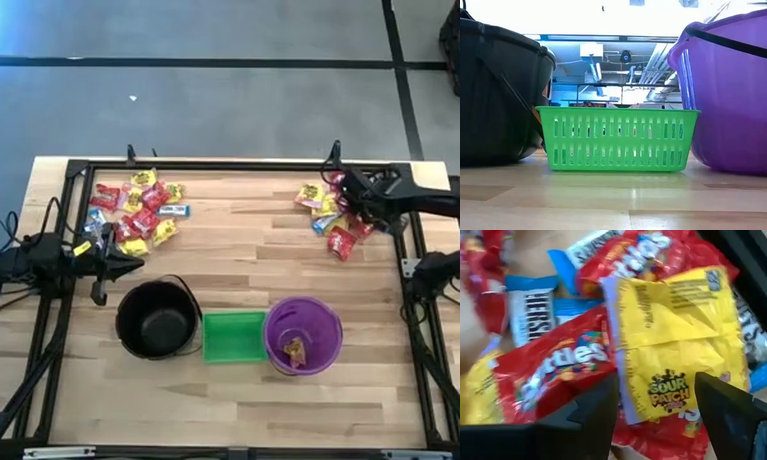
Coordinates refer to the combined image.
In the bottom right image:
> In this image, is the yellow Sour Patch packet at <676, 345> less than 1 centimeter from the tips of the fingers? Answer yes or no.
No.
